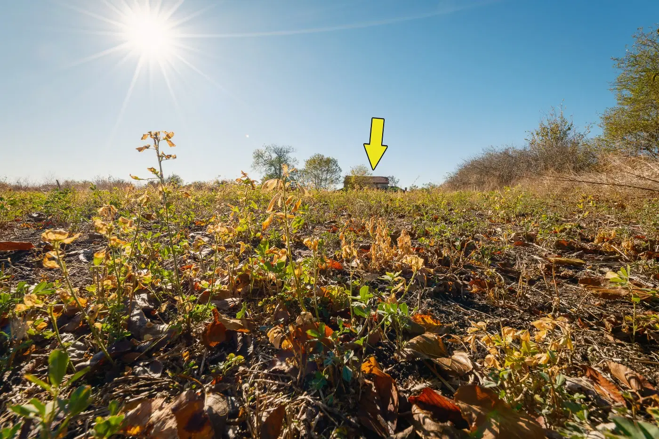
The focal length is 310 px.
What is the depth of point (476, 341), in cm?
50.0
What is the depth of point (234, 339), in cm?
51.6
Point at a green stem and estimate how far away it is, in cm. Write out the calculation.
Pixel: (80, 306)
Edges: (55, 242), (113, 365)
Size in pixels = √((113 - 55)² + (365 - 242)²) = 136 px
Physical size ≈ 18.5 cm
Distance from the camera = focal length × physical size / size in pixels = 310 × 18.5 / 136 = 42.2 cm
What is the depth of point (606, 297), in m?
0.617
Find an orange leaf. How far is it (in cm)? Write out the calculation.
Pixel: (169, 418)
Edges: (124, 419), (208, 417)
Size in pixels = √((208 - 124)² + (419 - 417)²) = 84 px
Physical size ≈ 9.7 cm
Distance from the camera = focal length × physical size / size in pixels = 310 × 9.7 / 84 = 35.8 cm
